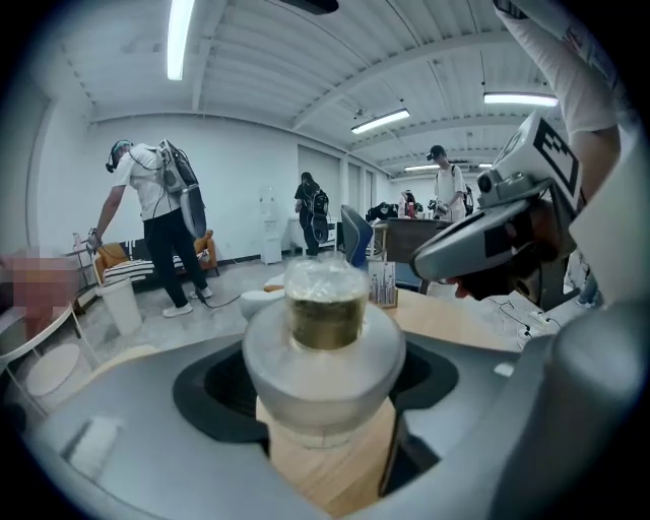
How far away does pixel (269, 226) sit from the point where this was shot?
The camera is separated from pixel (269, 226) by 250.3 centimetres.

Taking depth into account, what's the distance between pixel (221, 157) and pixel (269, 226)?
Between pixel (221, 157) and pixel (269, 226), the distance is 157.4 centimetres.

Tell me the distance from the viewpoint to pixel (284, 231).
Looking through the camera, pixel (284, 231) is about 328.1 centimetres away.

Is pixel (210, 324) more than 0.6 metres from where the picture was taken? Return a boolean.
true

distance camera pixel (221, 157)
In this image, the depth of pixel (221, 157) is roughly 214.4 centimetres.

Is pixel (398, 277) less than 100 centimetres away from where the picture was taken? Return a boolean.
true

